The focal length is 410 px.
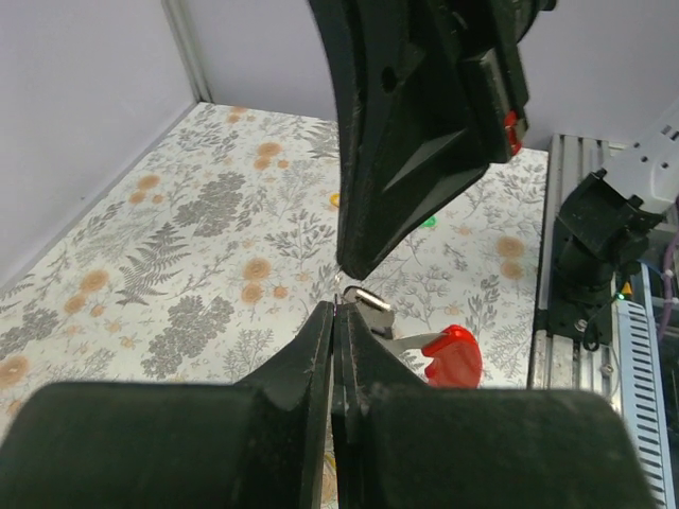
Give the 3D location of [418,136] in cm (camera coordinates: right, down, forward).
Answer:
(3.2, -5.3, 17.5)

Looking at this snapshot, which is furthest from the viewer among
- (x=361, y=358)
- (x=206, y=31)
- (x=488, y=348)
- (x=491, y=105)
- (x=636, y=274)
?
(x=206, y=31)

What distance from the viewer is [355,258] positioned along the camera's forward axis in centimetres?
17.5

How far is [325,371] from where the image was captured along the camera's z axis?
0.282 ft

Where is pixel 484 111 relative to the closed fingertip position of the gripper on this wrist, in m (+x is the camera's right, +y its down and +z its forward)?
(0.062, -0.079, 0.018)

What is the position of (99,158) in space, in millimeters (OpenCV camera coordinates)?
(-431, -181, 726)

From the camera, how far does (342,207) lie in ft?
0.574

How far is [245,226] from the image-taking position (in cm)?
64.0

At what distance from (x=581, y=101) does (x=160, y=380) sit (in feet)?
2.497

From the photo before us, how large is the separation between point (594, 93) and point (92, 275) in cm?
83.2

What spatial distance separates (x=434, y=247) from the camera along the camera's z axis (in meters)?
0.587

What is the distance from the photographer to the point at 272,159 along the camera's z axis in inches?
29.26

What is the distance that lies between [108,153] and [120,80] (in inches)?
5.18

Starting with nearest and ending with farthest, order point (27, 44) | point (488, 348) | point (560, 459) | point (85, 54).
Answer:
point (560, 459) → point (488, 348) → point (27, 44) → point (85, 54)

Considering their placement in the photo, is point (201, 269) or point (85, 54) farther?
point (85, 54)

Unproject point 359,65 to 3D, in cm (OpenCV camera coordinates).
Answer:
(0.7, -7.6, 16.0)

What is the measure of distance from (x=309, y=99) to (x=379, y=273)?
18.35 inches

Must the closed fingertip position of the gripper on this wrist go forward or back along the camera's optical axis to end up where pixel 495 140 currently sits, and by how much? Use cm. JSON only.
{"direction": "forward", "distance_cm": 2.6}

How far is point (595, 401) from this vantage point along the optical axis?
3.3 centimetres

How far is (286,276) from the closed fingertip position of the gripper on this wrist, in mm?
430

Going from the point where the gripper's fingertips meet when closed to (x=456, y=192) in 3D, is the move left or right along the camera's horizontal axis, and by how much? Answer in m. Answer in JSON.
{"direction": "right", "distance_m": 0.055}

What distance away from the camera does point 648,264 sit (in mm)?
544

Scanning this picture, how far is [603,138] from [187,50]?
2.678 feet

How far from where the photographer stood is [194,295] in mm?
562

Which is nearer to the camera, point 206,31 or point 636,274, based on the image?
point 636,274

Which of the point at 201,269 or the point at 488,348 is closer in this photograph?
the point at 488,348

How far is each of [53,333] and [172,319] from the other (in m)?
0.160
